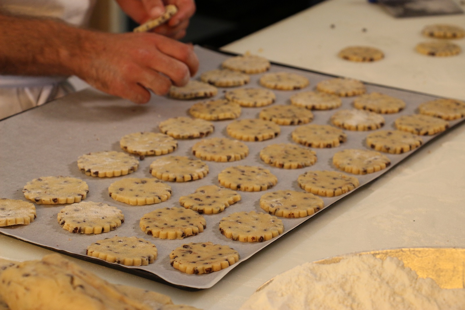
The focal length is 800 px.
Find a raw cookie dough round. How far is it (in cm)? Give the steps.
Position in the image: (123, 251)
Opposite edges: (87, 248), (157, 252)
Apparent size = √((157 − 87)² + (252 − 248)²) = 70 px
Actual size ≈ 6.5 cm
Depth = focal length × actual size / apparent size = 800 × 6.5 / 70 = 74.3 cm
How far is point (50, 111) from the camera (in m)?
1.045
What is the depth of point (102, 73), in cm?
102.2
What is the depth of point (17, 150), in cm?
94.0
